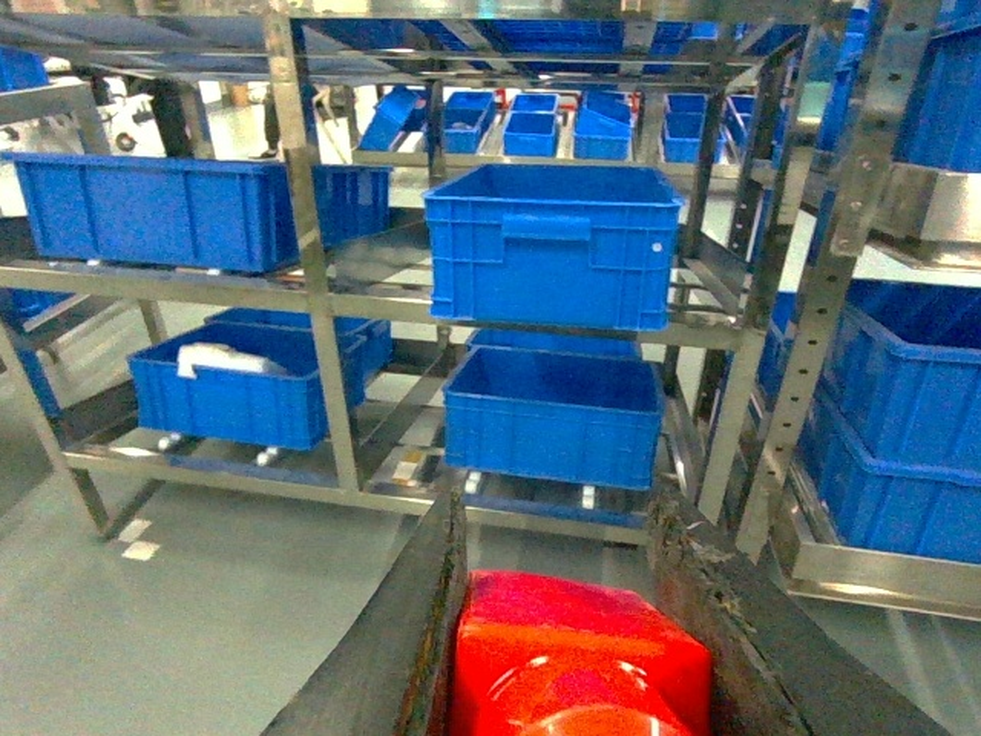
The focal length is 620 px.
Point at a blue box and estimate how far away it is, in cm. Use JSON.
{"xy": [567, 417], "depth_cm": 115.4}
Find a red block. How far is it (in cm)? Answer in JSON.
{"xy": [560, 658], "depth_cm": 7.4}
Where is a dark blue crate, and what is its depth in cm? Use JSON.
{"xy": [219, 405], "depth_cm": 127.5}
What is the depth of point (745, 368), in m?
0.89
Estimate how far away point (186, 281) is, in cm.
99.4
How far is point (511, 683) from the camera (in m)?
0.07
